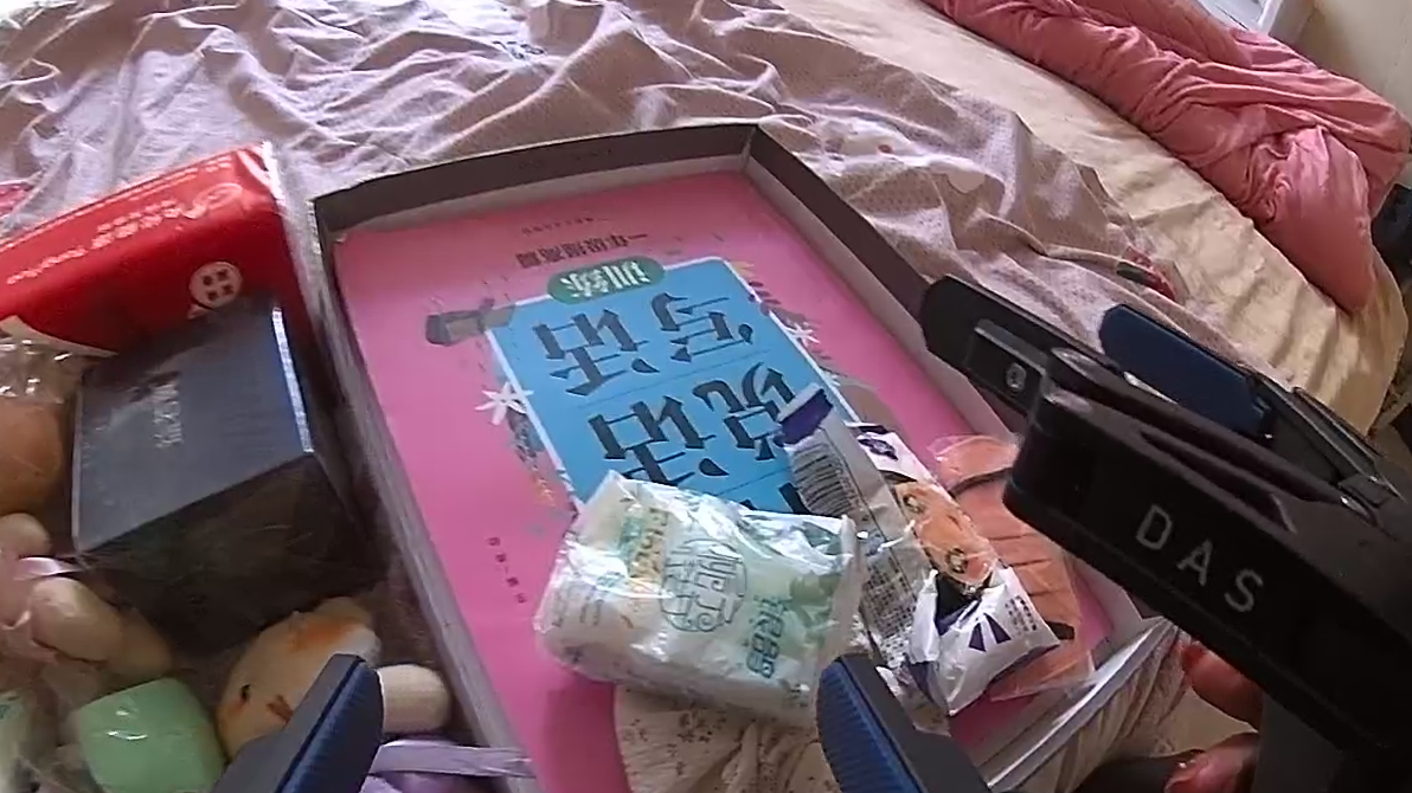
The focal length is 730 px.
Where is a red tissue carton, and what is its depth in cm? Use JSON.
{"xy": [69, 275], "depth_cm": 17.9}
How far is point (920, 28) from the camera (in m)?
0.596
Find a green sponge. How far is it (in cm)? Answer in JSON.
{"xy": [146, 748], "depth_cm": 15.1}
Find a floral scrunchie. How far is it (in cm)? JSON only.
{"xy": [732, 790], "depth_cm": 16.2}
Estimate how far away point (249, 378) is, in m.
0.185
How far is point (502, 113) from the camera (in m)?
0.341
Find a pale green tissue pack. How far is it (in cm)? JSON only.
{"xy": [697, 594], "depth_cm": 17.4}
